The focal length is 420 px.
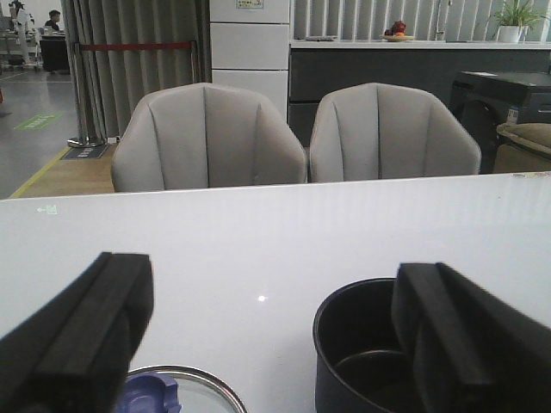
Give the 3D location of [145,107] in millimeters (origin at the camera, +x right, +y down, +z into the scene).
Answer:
(-336, -204, 1087)

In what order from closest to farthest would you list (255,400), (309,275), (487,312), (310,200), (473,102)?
(487,312) < (255,400) < (309,275) < (310,200) < (473,102)

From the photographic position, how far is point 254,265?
2.000ft

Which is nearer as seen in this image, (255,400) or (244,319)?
(255,400)

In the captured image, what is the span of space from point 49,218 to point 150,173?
350 mm

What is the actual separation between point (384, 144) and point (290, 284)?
774 millimetres

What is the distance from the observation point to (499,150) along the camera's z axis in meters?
1.885

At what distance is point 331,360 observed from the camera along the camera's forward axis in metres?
0.416

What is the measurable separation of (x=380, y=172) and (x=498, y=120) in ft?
3.407

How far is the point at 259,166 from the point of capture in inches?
44.79

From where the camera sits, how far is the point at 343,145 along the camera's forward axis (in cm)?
119.3

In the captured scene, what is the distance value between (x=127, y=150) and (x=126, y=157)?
0.021 meters

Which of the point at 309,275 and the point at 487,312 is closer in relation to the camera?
the point at 487,312

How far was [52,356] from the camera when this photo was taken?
0.236ft

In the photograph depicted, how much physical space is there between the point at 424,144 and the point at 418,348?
119.3cm

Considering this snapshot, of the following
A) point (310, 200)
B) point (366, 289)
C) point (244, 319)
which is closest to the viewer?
point (366, 289)

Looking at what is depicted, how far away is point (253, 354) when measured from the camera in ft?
1.460

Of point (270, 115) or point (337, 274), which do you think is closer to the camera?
point (337, 274)

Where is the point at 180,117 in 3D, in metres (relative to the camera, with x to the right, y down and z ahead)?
(-0.253, -0.184, 1.115)

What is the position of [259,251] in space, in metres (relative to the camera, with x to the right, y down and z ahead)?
(-0.026, 0.099, 0.646)

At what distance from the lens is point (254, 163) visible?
3.754ft

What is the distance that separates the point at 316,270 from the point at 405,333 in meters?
0.507

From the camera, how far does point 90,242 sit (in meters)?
0.666
